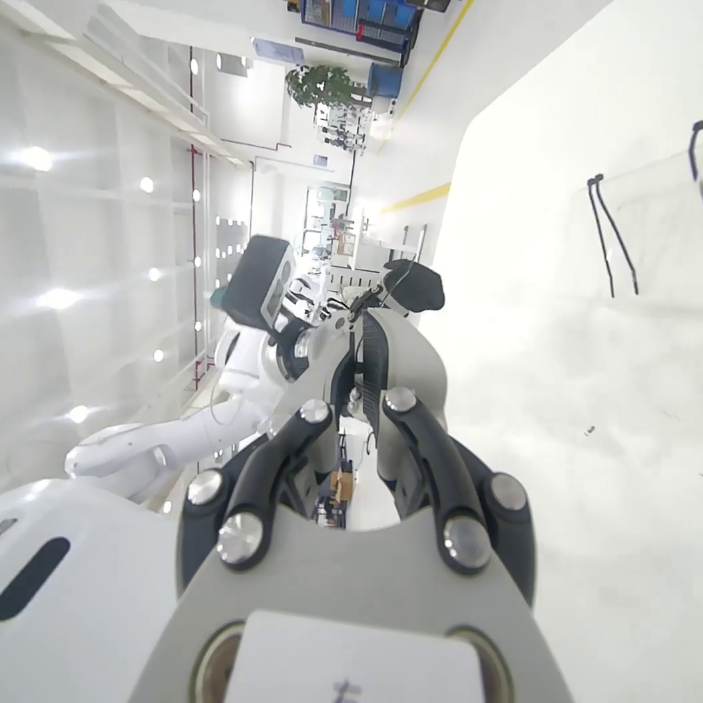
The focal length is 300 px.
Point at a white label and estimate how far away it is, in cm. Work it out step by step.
Pixel: (291, 658)
Edge pixels: (237, 657), (476, 657)
Size in the image = 476 - 237 = 239 px
Actual size ≈ 3.7 cm
Distance = focal length * actual size / size in the image = 300 * 3.7 / 239 = 4.6 cm
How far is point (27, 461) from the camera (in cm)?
370.3
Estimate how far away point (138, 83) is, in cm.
443.8
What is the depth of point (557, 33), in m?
1.36
